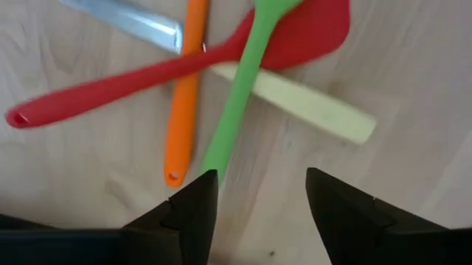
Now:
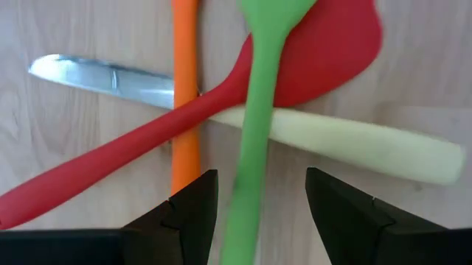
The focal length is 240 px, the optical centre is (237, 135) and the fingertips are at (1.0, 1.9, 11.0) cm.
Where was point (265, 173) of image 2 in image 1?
[243, 119]
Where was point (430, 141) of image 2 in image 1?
[356, 113]
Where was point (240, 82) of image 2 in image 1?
[237, 46]
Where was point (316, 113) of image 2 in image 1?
[289, 79]
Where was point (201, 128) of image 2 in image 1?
[200, 74]
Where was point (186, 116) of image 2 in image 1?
[189, 64]
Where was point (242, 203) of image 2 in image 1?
[221, 137]
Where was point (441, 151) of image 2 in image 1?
[363, 121]
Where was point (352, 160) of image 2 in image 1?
[305, 116]
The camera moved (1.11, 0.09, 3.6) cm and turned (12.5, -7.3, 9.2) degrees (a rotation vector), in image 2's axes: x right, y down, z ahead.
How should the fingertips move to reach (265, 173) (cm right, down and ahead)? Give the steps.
In image 1: (243, 119)
Lens distortion: small
With the camera's turn undone = (243, 119) rotated by (-12.5, 7.3, -9.2) degrees = (276, 168)
Parallax in x = 276 - 265 = 11 px
Pixels from centre = 276 - 237 = 39 px
Depth = (focal length * move right - pixels from centre * move ahead) / parallax = (240 * 1.11 - 39 * 3.6) / 11 = (266.4 - 140.4) / 11 = 126 / 11 = 11.5 cm
Right of the camera = (x - centre x) * depth / focal length = (265 - 237) * 11.5 / 240 = 1.3 cm
Down from the camera = (y - centre y) * depth / focal length = (173 - 135) * 11.5 / 240 = 1.8 cm
From the fingertips = (right, down, depth) - fingertips = (1.3, 1.8, 11.5) - (1.0, 1.9, 11.0) = (0.3, -0.1, 0.5) cm
Between the fingers? maybe
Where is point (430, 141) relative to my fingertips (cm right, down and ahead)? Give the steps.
In image 1: (356, 113)
Lens distortion: small
With the camera's turn undone = (356, 113) rotated by (-12.5, 7.3, -9.2) degrees = (395, 143)
Parallax in x = 395 - 430 = -35 px
Pixels from centre = 395 - 237 = 158 px
Depth = (focal length * move right - pixels from centre * move ahead) / parallax = (240 * 1.11 - 158 * 3.6) / (-35) = (266.4 - 568.8) / (-35) = -302.4 / (-35) = 8.6 cm
Right of the camera = (x - centre x) * depth / focal length = (430 - 237) * 8.6 / 240 = 6.9 cm
Down from the camera = (y - centre y) * depth / focal length = (141 - 135) * 8.6 / 240 = 0.2 cm
From the fingertips = (right, down, depth) - fingertips = (6.9, 0.2, 8.6) - (1.0, 1.9, 11.0) = (5.9, -1.7, -2.4) cm
Between the fingers? no
